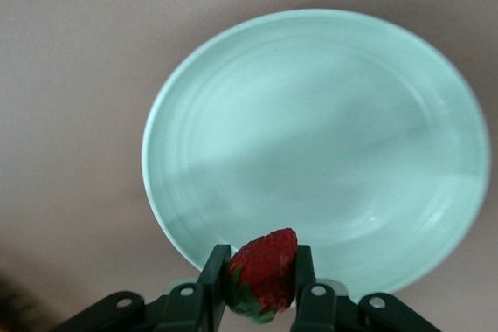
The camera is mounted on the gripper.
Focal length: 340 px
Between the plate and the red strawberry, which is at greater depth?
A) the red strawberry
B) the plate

B)

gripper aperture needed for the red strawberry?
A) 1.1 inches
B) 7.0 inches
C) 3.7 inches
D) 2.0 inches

A)

